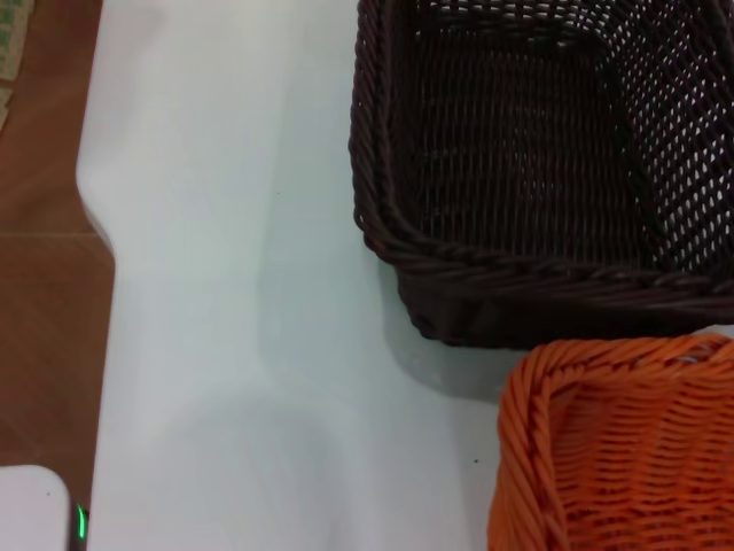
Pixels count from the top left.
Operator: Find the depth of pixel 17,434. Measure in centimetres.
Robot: 104.0 cm, roughly.
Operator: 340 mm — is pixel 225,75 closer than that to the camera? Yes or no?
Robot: no
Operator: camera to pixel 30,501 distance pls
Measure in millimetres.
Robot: I'd say 708 mm.
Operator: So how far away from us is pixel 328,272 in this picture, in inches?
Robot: Pixel 328,272 sits about 14.2 in away.
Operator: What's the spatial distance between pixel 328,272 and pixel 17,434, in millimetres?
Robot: ~879 mm
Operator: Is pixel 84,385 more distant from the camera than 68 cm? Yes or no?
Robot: yes
